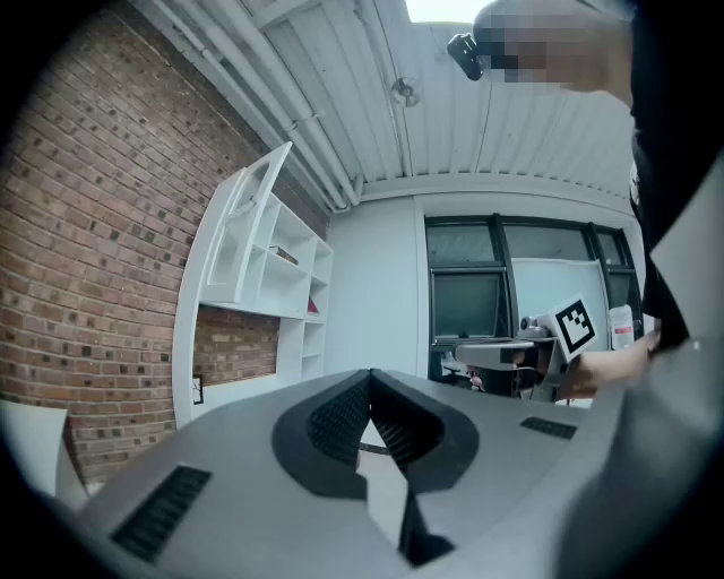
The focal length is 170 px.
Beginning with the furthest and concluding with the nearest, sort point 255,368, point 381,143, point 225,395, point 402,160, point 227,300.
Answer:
point 402,160 → point 381,143 → point 255,368 → point 225,395 → point 227,300

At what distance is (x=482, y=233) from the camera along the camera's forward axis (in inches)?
74.56

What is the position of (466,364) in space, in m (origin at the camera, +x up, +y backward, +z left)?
(-0.098, -0.186, -0.129)

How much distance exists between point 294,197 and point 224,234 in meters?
1.10

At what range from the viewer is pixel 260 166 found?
571mm

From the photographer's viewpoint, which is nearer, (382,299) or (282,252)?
(282,252)

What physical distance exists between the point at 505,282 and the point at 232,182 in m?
2.43

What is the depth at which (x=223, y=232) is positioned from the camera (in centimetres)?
56.5

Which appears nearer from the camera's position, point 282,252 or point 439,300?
point 282,252

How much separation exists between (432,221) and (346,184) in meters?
1.17

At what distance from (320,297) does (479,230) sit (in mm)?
2099

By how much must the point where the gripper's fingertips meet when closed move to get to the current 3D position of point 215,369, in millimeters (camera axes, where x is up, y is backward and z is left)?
(-417, -629, 858)

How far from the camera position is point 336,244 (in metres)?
1.93

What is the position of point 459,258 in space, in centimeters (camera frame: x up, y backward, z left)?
(35.2, -189.7, -116.0)

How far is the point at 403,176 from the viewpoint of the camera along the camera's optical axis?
184.3 centimetres

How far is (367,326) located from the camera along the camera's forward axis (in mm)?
1584

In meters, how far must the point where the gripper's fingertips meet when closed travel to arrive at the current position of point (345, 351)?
1.57

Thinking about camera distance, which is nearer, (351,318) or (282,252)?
(282,252)

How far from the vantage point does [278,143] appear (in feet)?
3.36

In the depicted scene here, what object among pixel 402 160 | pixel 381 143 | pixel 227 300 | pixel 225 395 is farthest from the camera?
pixel 402 160

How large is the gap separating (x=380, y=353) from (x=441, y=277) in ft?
3.48

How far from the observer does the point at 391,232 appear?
70.71 inches

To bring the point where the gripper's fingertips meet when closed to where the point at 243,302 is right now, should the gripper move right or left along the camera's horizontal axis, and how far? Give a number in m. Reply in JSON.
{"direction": "left", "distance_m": 0.573}

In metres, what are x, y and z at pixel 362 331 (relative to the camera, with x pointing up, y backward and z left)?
(-0.422, -1.582, 0.014)

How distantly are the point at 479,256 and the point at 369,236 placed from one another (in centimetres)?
135.7

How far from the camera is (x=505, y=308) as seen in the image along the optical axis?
1544 mm

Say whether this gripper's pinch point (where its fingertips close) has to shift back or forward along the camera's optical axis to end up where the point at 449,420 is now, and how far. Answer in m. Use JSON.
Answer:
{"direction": "back", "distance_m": 0.059}
